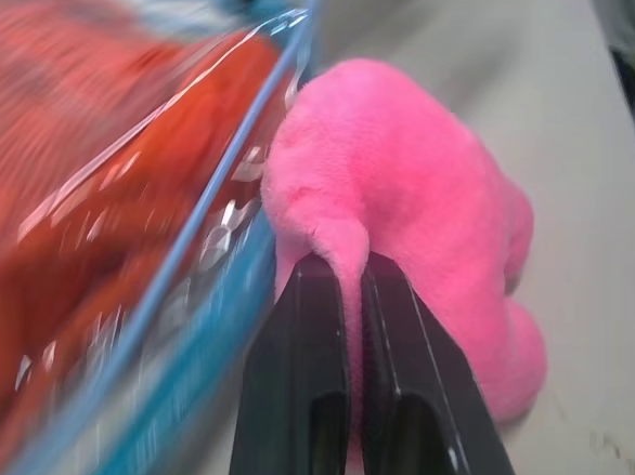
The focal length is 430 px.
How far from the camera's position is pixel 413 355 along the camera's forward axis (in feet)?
0.211

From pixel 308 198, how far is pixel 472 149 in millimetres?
50

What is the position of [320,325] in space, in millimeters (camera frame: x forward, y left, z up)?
(66, 0, -13)

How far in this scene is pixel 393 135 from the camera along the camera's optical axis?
100 millimetres

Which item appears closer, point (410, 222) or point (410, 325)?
point (410, 325)

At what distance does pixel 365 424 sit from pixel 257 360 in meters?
0.021

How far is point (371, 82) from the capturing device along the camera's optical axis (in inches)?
4.00

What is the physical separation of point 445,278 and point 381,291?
0.037 metres

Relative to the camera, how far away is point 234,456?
55mm

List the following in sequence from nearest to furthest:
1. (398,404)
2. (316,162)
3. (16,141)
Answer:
(398,404) → (316,162) → (16,141)

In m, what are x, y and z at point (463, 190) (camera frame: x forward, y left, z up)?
(0.108, -0.037, 0.012)

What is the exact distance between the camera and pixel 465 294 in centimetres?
10.5

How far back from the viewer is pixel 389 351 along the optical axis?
0.212ft

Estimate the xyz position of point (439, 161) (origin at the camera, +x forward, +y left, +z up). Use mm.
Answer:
(103, -29, 18)

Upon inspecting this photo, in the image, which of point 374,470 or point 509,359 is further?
point 509,359

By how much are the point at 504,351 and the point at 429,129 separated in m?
0.060

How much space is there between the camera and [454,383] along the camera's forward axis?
62mm

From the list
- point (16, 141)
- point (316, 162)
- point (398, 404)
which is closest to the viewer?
point (398, 404)

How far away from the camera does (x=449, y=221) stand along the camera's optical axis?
10.5 centimetres

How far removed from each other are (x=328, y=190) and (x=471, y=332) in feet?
0.165

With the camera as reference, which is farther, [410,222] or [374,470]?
[410,222]

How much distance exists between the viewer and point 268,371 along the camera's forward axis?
2.47 inches

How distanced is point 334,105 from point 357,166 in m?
0.015
